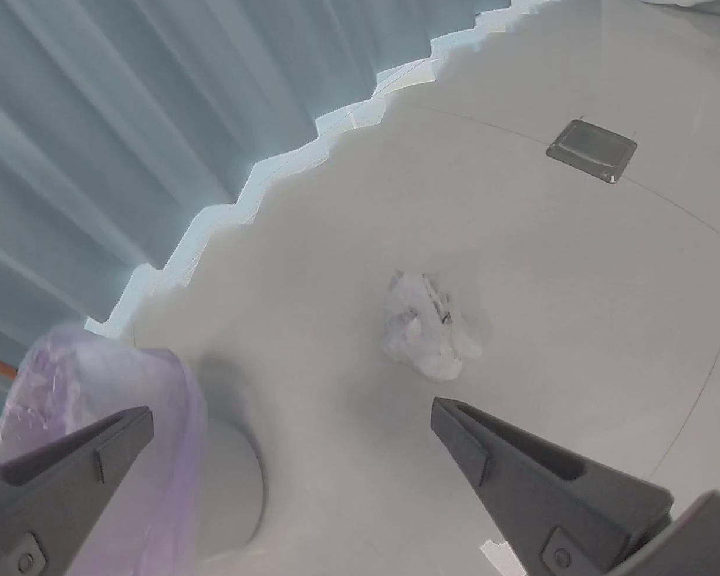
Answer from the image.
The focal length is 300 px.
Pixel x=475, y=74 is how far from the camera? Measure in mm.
595 mm
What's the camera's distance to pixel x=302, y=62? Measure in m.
0.521 m
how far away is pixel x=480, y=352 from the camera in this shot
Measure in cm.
30.2 cm
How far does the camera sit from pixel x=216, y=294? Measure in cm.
50.9 cm
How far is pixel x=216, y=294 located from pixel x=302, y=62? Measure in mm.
504 mm
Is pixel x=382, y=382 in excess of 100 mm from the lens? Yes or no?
Yes
